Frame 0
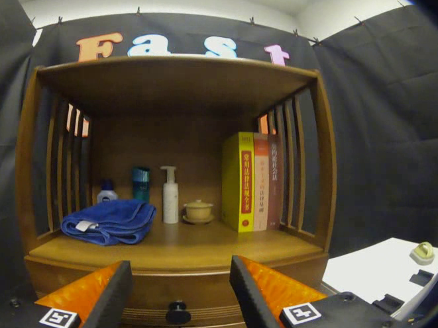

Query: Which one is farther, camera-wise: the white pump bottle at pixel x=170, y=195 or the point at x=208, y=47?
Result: the point at x=208, y=47
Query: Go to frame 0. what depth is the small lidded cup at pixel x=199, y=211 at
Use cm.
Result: 62.1 centimeters
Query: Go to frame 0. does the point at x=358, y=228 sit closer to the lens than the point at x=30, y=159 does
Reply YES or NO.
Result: NO
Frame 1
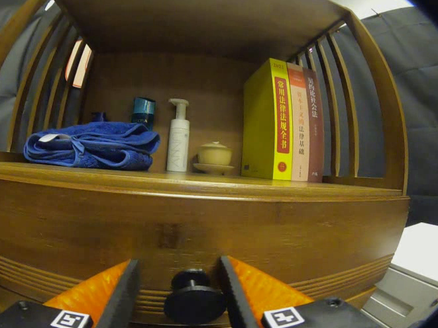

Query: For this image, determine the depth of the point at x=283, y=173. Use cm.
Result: 38.2 centimeters
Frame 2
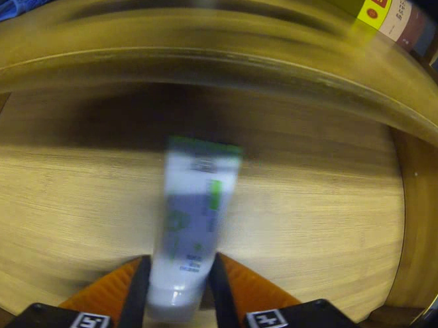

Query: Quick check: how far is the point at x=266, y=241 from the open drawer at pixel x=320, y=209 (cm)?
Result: 5.6 centimeters
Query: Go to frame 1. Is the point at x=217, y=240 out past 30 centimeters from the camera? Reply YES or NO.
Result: NO
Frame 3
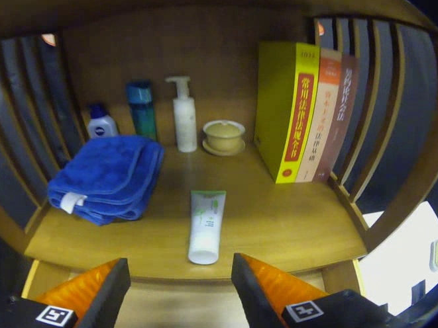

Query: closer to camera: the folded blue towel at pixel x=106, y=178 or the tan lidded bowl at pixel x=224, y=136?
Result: the folded blue towel
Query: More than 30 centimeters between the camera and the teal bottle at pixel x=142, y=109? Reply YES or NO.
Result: YES
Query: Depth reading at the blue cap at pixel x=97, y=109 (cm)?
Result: 38.4 centimeters
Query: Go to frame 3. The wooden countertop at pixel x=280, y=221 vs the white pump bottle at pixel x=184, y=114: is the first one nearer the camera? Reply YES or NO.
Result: YES
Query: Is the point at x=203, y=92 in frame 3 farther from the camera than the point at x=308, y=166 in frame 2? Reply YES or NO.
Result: YES
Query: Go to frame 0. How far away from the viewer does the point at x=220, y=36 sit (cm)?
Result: 129.1 centimeters
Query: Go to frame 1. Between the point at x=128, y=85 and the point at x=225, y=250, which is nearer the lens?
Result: the point at x=225, y=250
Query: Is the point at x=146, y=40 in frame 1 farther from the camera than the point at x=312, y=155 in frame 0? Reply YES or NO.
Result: NO
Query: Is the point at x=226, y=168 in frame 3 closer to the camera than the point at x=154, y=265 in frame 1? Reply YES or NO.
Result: NO
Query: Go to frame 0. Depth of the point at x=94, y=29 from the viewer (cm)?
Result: 101.9 centimeters
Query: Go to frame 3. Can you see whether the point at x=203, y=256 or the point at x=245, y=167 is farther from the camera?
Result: the point at x=245, y=167
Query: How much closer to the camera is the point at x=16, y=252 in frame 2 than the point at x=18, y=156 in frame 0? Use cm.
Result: 14.6 centimeters
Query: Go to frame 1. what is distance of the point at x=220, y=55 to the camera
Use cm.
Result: 53.5 centimeters
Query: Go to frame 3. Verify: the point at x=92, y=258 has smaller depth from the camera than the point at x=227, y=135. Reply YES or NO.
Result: YES
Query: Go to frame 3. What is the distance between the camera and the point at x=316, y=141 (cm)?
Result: 33.6 centimeters
